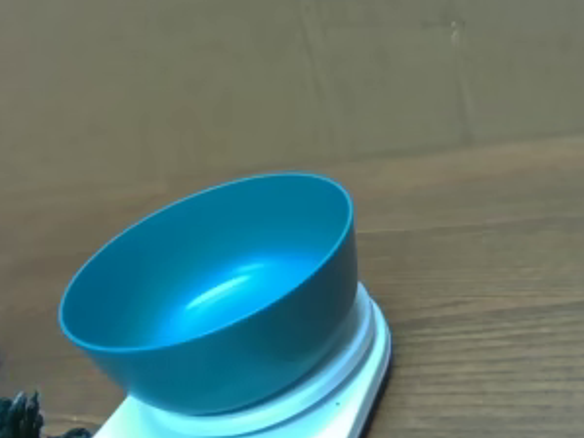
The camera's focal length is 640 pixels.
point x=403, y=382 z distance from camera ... 36.6 centimetres
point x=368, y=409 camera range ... 34.2 centimetres
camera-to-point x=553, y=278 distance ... 40.2 centimetres
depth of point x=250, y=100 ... 70.8 centimetres
